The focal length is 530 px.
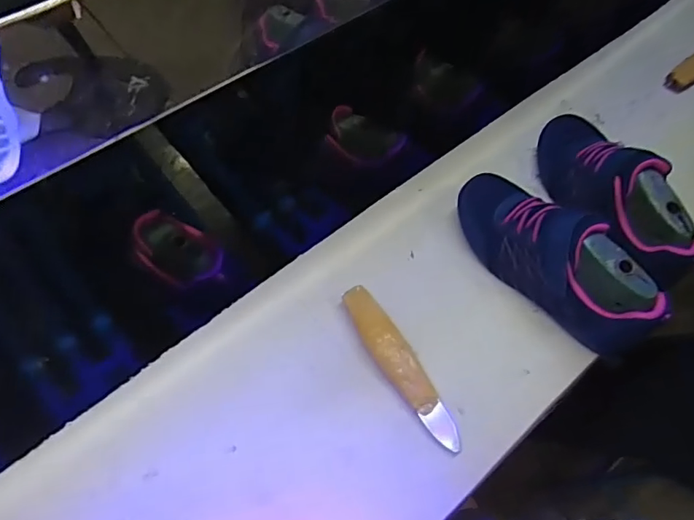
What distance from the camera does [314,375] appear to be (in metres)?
0.468

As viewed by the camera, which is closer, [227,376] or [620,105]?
[227,376]

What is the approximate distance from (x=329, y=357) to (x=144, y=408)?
0.158m

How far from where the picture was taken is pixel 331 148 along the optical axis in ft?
2.062

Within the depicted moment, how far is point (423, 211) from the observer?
56.6 cm

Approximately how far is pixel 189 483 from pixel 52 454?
0.115 meters

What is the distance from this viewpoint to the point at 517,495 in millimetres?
1020

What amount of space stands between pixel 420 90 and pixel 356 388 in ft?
1.288

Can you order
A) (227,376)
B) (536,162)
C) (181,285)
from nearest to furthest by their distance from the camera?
(227,376) < (181,285) < (536,162)

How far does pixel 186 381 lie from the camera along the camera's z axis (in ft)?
1.534

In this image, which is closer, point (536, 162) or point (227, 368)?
point (227, 368)

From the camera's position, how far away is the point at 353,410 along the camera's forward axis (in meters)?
0.448

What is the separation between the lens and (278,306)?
0.511 m

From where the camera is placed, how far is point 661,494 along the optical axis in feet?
3.227

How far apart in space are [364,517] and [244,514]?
9.3 centimetres

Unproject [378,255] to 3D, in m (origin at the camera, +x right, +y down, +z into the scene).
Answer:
(0.032, -0.004, 0.541)

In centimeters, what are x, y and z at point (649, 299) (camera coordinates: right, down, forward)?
(24.9, 3.3, 42.5)

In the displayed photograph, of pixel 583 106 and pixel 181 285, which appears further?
pixel 583 106

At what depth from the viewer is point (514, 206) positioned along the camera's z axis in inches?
19.97

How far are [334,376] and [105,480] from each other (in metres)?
0.195

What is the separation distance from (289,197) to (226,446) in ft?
1.033

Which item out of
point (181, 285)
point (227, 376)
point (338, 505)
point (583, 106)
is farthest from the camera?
point (583, 106)

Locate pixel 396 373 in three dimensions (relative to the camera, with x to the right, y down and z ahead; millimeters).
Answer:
(43, 97, 454)
